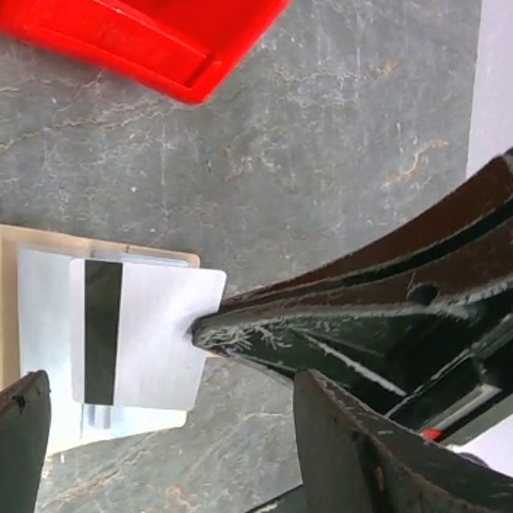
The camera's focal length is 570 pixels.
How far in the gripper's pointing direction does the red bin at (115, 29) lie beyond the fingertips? That'd be 6.1 in.
